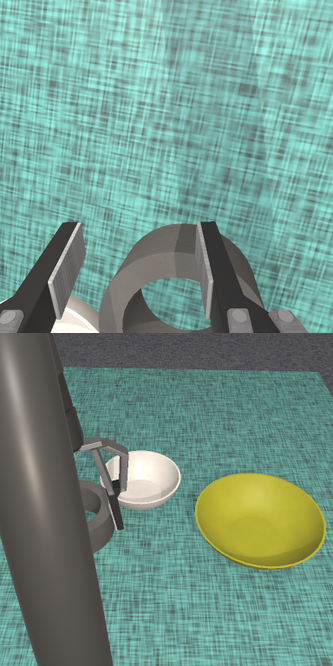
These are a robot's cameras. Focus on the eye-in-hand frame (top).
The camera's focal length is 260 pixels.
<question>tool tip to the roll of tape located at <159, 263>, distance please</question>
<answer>2.8 centimetres.</answer>
